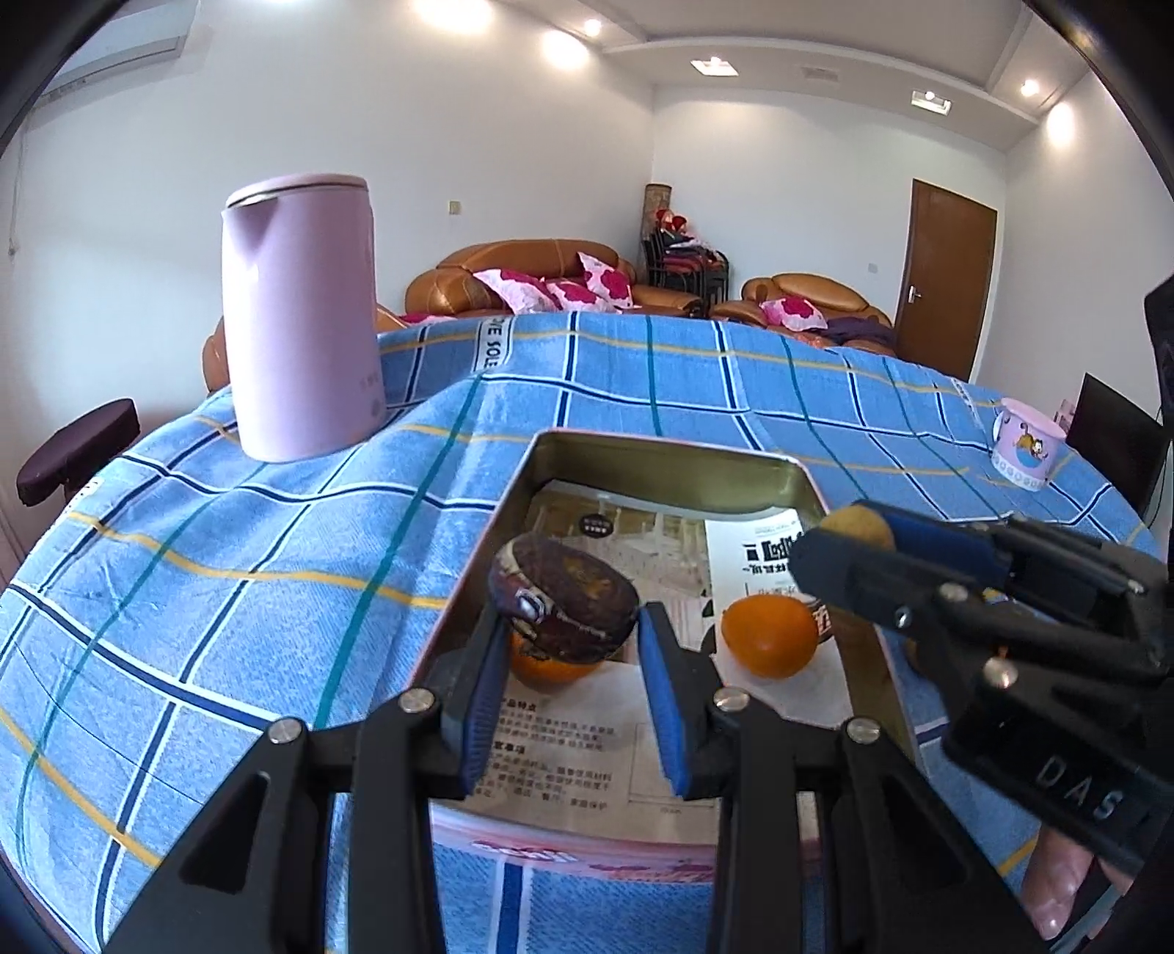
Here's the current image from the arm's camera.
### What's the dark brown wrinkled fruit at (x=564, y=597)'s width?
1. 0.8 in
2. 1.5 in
2

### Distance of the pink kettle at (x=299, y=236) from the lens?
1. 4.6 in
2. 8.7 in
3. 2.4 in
2

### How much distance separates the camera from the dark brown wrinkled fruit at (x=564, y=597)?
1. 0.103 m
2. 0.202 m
1

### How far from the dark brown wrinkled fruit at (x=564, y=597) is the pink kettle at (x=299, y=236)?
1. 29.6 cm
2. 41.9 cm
1

